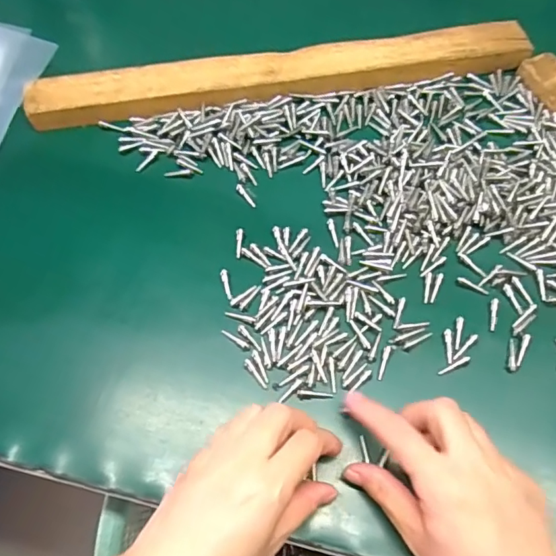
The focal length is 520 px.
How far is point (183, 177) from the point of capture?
439 mm

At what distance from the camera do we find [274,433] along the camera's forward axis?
0.303m

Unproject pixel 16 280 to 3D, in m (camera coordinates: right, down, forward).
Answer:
(-0.199, 0.002, 0.394)

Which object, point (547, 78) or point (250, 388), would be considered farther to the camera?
point (547, 78)

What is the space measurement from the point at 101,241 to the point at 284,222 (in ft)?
0.481

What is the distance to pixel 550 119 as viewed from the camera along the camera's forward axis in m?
0.446

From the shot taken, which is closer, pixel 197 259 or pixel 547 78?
pixel 197 259

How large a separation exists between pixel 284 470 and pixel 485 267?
0.735ft

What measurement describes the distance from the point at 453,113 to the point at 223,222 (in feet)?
0.746

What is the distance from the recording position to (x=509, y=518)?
274mm

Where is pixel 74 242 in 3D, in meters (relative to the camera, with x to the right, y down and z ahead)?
(-0.162, -0.028, 0.411)

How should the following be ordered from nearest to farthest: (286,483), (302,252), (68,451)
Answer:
(286,483)
(68,451)
(302,252)

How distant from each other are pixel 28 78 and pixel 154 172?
14.7 centimetres

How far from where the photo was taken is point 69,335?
38.0cm

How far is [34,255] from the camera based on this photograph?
1.327ft

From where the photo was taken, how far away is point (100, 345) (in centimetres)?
37.8

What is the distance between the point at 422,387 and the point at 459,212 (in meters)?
0.142

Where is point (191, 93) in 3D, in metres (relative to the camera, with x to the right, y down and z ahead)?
(-0.076, -0.162, 0.456)

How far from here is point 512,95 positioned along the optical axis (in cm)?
46.3

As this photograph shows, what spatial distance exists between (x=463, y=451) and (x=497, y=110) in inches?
12.17

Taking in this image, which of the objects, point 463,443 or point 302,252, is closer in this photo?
point 463,443

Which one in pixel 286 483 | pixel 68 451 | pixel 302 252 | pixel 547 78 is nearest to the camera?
pixel 286 483

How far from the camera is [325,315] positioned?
0.380m
